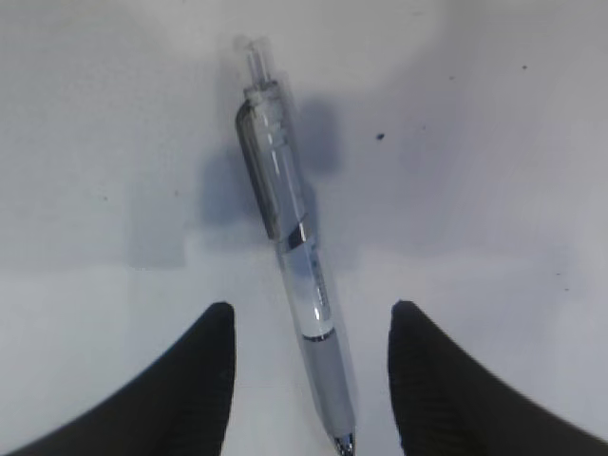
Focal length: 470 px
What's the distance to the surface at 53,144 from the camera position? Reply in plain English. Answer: The surface at 53,144 sits about 14.0 centimetres away.
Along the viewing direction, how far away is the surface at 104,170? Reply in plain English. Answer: It's about 14.4 centimetres away.
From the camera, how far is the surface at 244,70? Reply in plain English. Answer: Roughly 14.4 centimetres from the viewpoint.
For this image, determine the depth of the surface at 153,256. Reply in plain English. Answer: About 15.1 centimetres.
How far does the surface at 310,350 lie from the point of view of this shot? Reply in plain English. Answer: Roughly 16.0 centimetres from the viewpoint.
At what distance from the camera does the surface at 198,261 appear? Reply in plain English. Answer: Its depth is about 15.4 centimetres.
